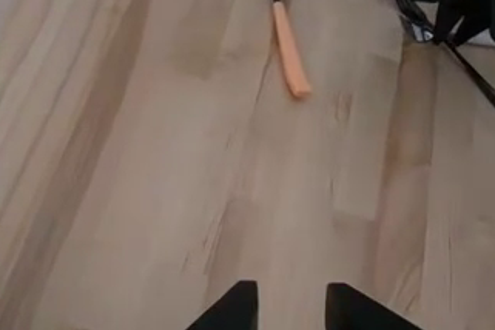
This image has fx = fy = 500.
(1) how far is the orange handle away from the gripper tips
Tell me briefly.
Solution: Estimated at 40.6 cm.
